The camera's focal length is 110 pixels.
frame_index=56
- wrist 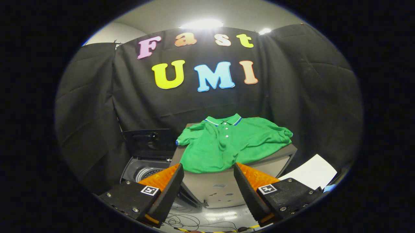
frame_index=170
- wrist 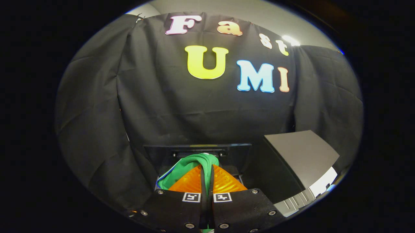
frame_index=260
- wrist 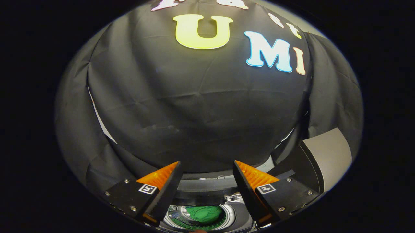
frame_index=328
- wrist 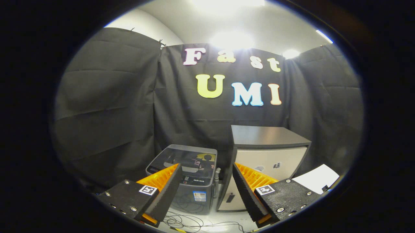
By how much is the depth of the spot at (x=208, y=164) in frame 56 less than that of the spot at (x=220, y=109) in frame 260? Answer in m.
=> 0.357 meters
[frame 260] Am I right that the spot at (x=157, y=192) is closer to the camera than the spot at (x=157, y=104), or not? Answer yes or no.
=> Yes
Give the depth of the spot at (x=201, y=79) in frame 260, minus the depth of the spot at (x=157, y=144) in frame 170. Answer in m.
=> -0.250 meters
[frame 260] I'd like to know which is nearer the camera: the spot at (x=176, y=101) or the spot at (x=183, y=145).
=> The spot at (x=176, y=101)
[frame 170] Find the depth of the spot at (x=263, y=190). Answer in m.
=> About 0.304 meters
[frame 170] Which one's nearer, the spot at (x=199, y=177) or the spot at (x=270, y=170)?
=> The spot at (x=199, y=177)
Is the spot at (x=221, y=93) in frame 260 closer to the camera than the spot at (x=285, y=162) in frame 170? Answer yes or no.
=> No
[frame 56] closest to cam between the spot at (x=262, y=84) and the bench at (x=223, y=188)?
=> The bench at (x=223, y=188)
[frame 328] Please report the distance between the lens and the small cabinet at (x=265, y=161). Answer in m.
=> About 0.356 meters
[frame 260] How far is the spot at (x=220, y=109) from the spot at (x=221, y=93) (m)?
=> About 0.103 meters
